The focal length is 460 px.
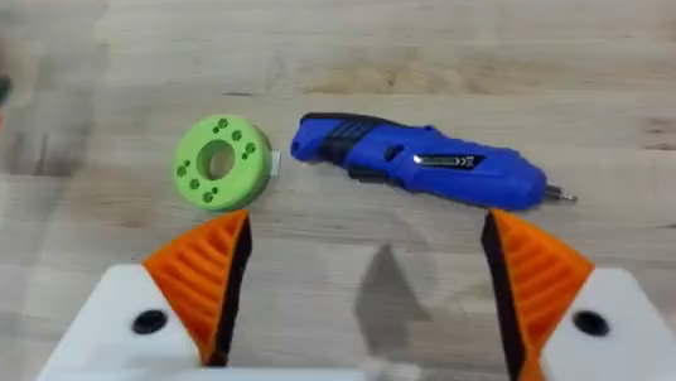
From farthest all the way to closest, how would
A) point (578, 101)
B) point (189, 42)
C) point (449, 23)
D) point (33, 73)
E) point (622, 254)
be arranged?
point (33, 73), point (189, 42), point (449, 23), point (578, 101), point (622, 254)

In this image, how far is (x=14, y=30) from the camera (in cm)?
55.1

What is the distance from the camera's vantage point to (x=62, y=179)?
48.5cm

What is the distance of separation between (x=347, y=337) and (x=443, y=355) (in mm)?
78

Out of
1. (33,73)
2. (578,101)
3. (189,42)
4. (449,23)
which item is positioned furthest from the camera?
(33,73)

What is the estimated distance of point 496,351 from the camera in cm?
34.6

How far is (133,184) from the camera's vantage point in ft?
1.513

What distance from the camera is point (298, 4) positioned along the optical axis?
1.511 feet

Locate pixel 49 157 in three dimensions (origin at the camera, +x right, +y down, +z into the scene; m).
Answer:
(-0.300, -0.035, 0.495)

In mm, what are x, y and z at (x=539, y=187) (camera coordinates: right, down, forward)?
(147, -2, 332)

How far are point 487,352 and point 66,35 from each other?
0.542m

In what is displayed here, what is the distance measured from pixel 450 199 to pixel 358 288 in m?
0.106

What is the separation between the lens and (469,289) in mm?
360

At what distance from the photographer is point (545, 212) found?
14.12 inches

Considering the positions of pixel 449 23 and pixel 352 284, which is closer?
pixel 352 284

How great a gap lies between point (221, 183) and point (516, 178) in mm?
247

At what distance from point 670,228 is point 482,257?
13.9cm

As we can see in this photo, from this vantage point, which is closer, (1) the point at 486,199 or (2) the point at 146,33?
(1) the point at 486,199

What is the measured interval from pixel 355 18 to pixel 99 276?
346 millimetres

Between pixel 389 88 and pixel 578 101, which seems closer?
pixel 578 101

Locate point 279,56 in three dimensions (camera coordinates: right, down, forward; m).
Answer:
(-0.056, -0.130, 0.452)

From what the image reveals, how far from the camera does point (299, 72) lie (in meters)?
0.443

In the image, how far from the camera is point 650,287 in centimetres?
32.9
